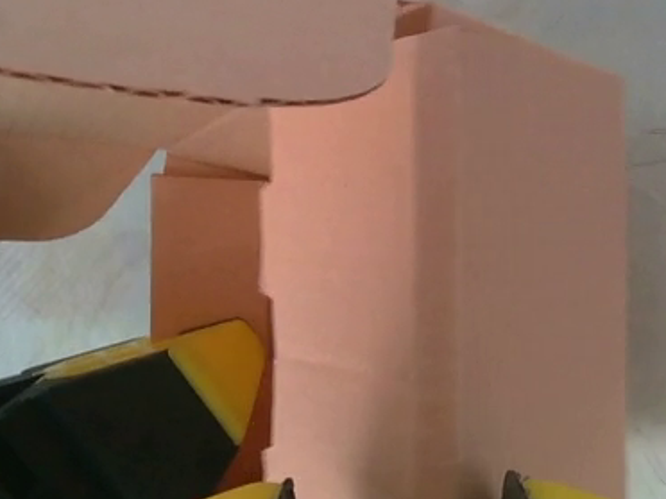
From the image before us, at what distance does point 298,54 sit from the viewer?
85 mm

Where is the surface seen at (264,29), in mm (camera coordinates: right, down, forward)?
(-8, -26, 83)

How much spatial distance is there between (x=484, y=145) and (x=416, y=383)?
3.5cm

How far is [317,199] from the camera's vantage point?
0.367 feet

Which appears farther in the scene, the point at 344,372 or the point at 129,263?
the point at 129,263

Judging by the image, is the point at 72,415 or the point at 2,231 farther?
the point at 2,231

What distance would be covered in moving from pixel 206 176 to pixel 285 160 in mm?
113

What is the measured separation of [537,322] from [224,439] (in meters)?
0.123

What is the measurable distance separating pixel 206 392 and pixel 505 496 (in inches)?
5.17

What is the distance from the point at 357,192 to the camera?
0.105 metres

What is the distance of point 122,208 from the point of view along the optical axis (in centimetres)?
35.5

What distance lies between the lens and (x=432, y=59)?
96 millimetres

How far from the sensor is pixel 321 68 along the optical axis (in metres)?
0.085

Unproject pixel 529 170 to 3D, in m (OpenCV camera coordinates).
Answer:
(0.030, -0.012, 0.106)

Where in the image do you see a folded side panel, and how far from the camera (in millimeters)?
(450, 231), 96 millimeters

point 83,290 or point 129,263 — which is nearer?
point 129,263

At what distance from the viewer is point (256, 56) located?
3.28 inches

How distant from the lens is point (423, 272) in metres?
0.097
